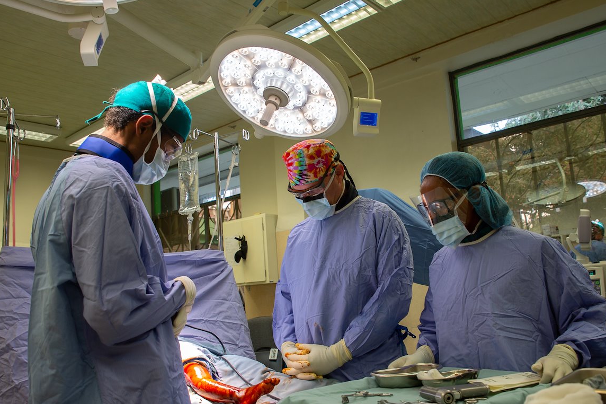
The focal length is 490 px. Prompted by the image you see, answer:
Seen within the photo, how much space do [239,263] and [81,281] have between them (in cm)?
435

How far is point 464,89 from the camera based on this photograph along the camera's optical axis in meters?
4.80

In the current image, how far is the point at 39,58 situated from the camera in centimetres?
448

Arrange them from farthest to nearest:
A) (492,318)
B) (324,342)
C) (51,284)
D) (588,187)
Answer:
1. (588,187)
2. (324,342)
3. (492,318)
4. (51,284)

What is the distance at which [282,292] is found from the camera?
220 centimetres

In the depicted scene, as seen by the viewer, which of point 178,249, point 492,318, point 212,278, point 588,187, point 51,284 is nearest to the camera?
point 51,284

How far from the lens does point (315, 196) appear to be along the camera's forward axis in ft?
6.67

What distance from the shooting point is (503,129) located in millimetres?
4506

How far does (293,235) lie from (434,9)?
2.73 meters

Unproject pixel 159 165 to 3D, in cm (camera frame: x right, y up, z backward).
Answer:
(-49, 12, -166)

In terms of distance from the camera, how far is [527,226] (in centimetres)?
429

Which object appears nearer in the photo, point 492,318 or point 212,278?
point 492,318

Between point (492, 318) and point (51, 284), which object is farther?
point (492, 318)

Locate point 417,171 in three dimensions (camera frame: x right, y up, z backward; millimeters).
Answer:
(1086, 288, -4661)

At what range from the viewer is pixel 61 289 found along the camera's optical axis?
1253 mm

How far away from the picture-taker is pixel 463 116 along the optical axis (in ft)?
15.5

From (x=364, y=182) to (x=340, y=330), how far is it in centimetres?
332

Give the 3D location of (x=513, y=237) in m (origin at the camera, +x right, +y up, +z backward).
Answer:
(0.70, -0.12, -1.64)

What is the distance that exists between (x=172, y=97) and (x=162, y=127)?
4.2 inches

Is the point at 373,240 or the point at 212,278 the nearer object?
the point at 373,240

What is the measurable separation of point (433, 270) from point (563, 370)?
744mm

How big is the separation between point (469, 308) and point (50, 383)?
124 cm

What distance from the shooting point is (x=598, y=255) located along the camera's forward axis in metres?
3.71
